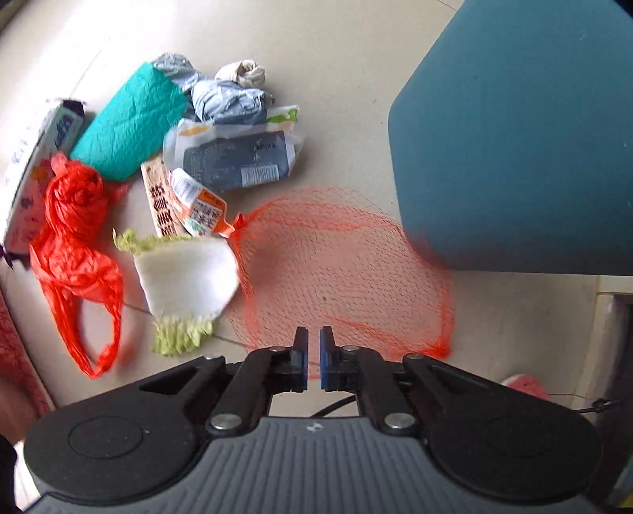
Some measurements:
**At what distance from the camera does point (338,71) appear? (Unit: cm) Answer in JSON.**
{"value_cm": 28.4}

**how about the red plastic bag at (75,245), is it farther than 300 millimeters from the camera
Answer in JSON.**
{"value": false}

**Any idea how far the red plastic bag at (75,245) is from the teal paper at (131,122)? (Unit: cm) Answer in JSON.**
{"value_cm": 12.1}

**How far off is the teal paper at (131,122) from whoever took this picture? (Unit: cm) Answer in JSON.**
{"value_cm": 20.5}

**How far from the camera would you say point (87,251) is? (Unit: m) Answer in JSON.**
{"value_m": 0.205}

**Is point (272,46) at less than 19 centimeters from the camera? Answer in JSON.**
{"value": false}

